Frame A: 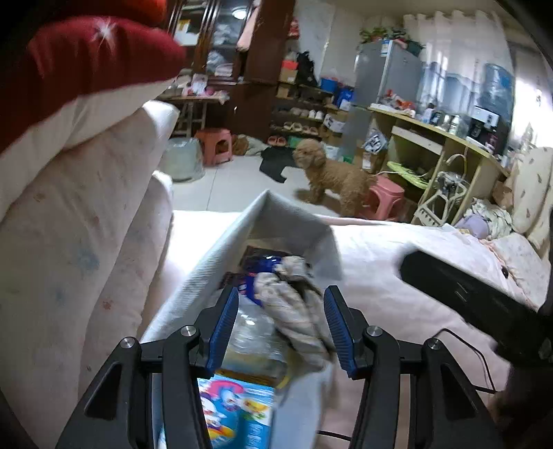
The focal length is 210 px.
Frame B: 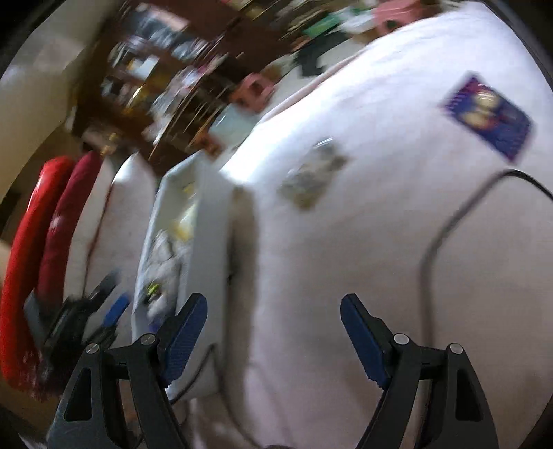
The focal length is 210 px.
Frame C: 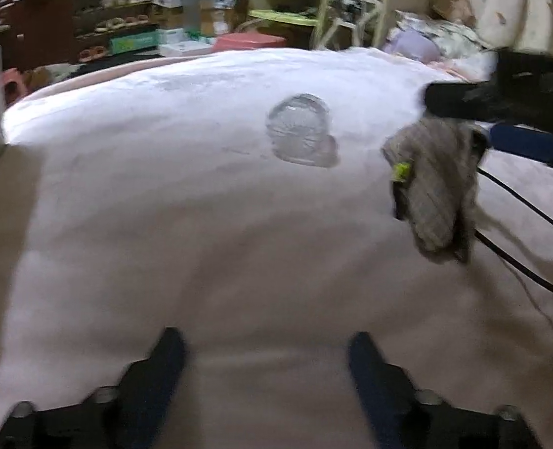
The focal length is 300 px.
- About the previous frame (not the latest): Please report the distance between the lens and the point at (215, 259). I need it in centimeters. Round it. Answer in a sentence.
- Looking through the camera, the point at (215, 259) is about 24 cm away.
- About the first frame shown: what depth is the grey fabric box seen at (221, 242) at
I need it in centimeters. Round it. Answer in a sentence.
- The camera depth at the grey fabric box seen at (221, 242) is 20 cm.
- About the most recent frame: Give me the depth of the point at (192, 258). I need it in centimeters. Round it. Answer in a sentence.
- By my estimate, the point at (192, 258) is 13 cm from the camera.
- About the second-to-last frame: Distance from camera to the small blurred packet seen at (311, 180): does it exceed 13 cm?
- Yes.
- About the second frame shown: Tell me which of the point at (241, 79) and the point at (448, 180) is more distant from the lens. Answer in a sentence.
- Comparing the point at (241, 79) with the point at (448, 180), the object at greater depth is the point at (241, 79).
